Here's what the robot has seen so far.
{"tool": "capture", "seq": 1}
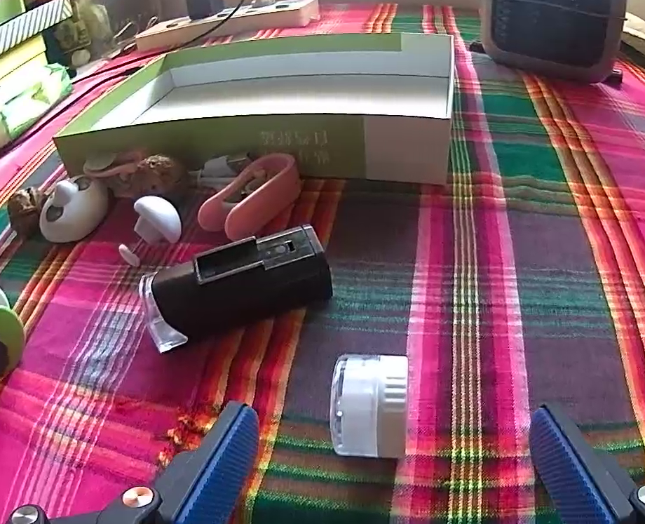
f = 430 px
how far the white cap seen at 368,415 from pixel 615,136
I'd say 0.246 m.
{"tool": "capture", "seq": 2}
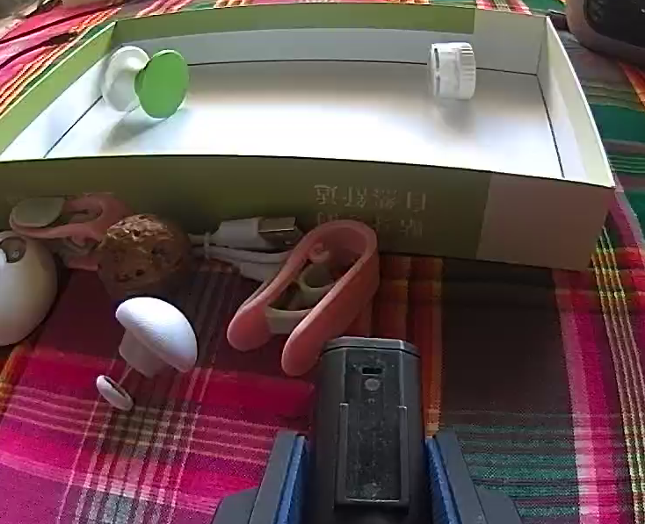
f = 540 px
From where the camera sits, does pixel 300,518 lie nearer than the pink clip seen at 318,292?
Yes.
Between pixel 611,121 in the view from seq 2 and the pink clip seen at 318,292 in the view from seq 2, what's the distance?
About 0.179 m.
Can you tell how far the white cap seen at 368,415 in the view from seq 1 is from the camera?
The camera is 0.097 m from the white cap seen at 368,415 in the view from seq 1.
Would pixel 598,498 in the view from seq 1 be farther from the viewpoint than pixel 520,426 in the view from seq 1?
No.
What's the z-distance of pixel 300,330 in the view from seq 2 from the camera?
Maybe 0.134 m.
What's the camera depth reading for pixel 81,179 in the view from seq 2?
It's roughly 0.172 m from the lens.
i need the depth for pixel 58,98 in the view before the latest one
It's roughly 0.410 m from the lens.
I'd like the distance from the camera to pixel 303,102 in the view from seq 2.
I'd estimate 0.246 m.
